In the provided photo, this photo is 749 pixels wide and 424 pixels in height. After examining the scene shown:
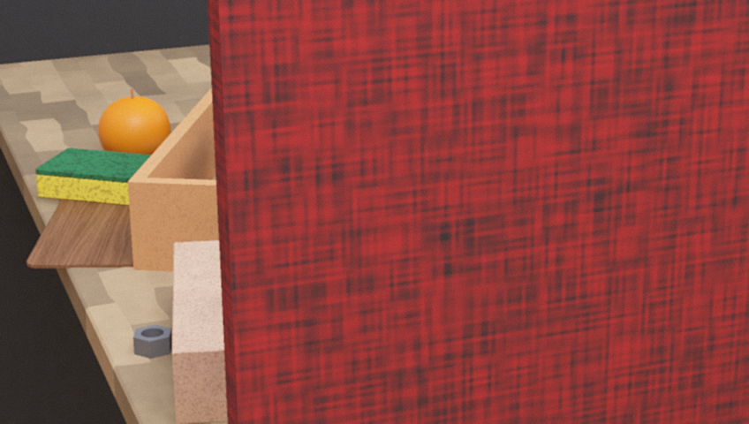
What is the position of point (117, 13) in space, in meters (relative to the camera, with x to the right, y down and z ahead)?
(-0.310, -0.240, 1.955)

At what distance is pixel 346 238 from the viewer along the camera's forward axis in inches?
28.21

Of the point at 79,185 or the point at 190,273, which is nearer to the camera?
the point at 190,273

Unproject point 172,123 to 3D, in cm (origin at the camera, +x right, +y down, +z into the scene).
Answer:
(-21.1, -9.3, 169.1)

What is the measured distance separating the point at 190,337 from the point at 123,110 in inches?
20.17

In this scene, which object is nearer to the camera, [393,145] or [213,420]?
[393,145]

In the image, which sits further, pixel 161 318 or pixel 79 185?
pixel 79 185

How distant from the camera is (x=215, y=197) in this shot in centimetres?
127.4

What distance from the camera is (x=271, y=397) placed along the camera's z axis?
72.9 cm

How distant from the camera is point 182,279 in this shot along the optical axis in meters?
1.149

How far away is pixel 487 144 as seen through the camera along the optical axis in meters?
0.725

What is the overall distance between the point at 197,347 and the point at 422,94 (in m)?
0.386

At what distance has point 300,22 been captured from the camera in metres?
0.677

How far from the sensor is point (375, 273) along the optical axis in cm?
72.7

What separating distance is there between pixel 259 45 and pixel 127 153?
0.842 meters

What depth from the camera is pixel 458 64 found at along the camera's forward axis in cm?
70.8

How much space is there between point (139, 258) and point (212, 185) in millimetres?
91
